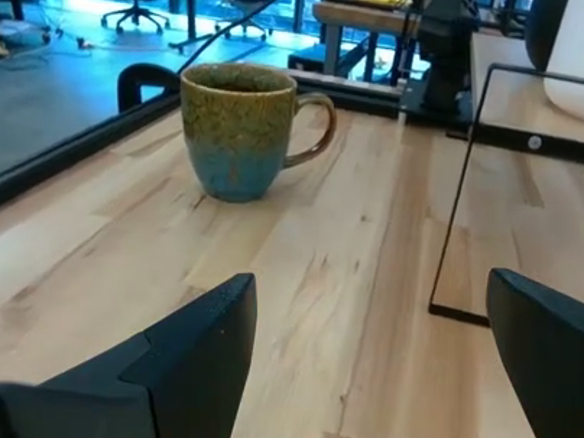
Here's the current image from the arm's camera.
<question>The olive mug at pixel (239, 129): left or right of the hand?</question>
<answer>left</answer>
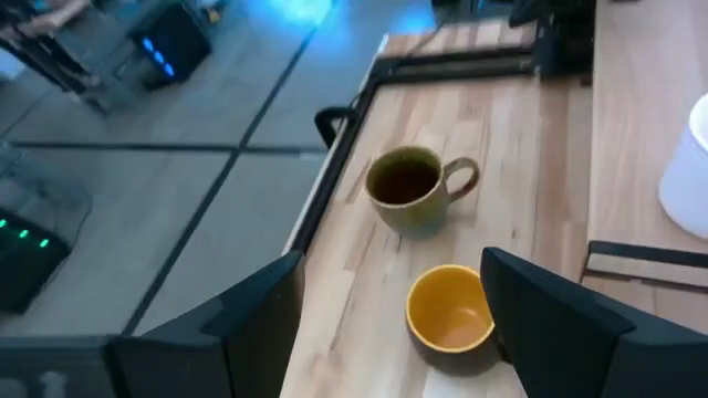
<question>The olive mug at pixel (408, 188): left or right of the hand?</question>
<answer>right</answer>
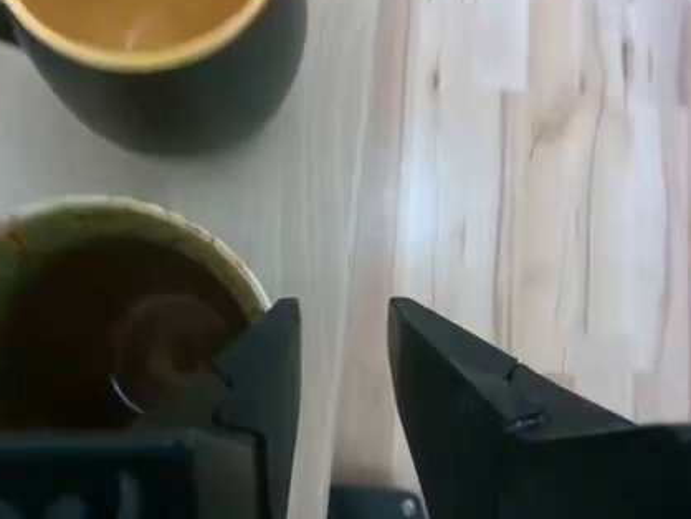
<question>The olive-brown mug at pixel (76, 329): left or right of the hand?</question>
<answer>left</answer>
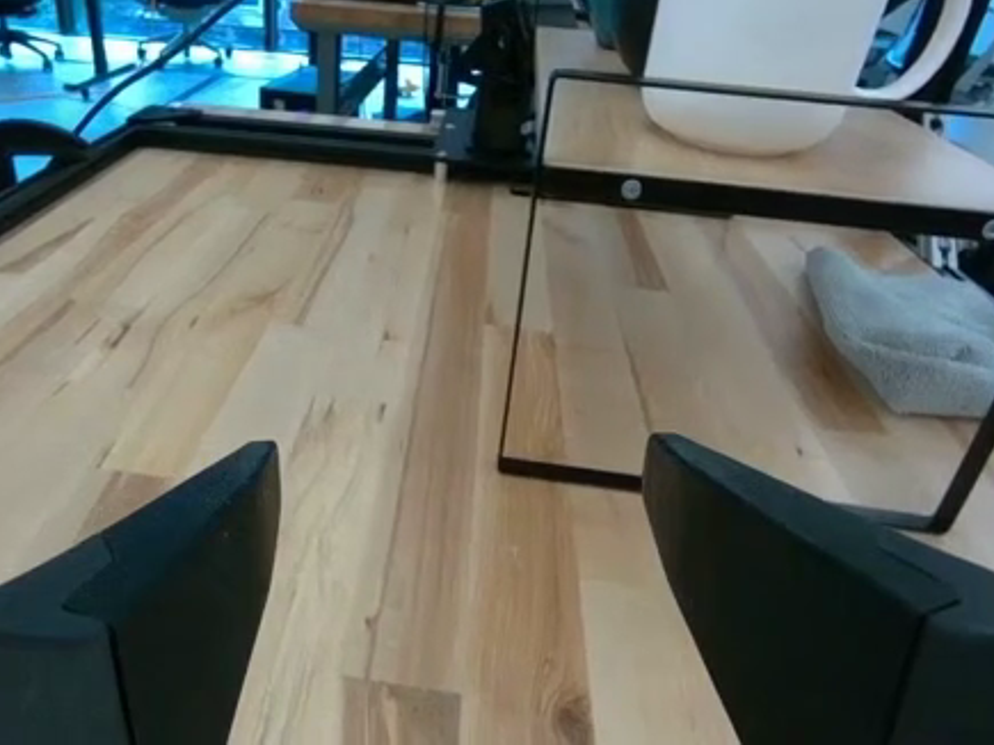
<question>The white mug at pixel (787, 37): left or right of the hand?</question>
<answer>right</answer>
